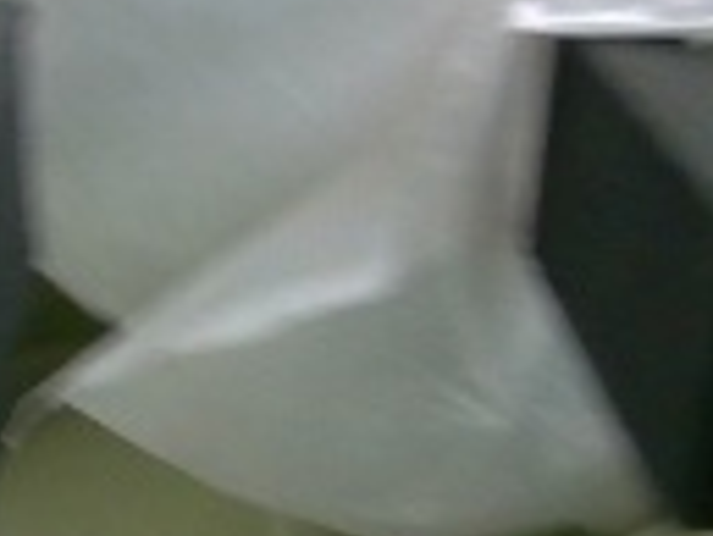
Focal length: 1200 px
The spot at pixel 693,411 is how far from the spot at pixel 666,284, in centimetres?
About 0.9cm.
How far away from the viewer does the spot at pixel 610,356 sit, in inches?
The spot at pixel 610,356 sits about 3.7in away.
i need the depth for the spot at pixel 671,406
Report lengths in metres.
About 0.085m from the camera.
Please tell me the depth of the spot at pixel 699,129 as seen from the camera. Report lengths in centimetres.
It's 8.4cm away.
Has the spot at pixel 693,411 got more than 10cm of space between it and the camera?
no
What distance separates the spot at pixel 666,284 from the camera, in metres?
Around 0.084m.
